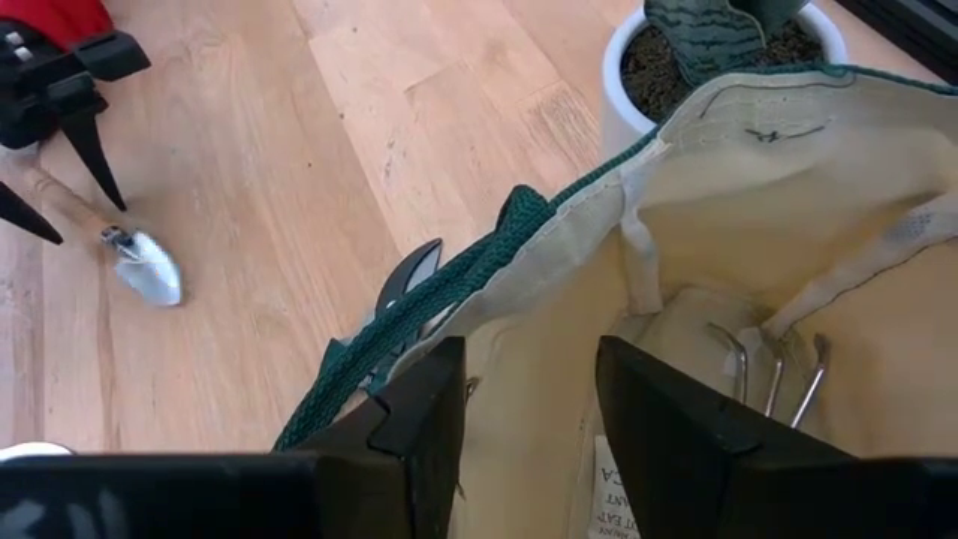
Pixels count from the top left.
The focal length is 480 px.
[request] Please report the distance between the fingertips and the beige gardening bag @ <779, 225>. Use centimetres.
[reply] 9.2 centimeters
